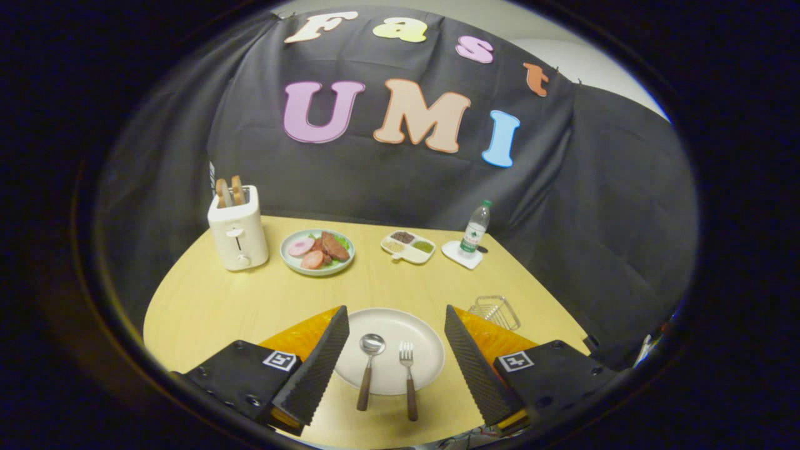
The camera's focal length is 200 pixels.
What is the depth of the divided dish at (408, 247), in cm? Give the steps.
Actual span ≈ 16.4 cm
Edge pixels: (384, 239), (432, 256)
Span in pixels = √((432 − 384)² + (256 − 239)²) = 51 px
Distance = focal length × actual span ÷ span in pixels = 200 × 16.4 ÷ 51 = 64.3 cm
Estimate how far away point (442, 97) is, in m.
0.64
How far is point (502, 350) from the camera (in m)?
0.08
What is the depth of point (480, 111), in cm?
70.4
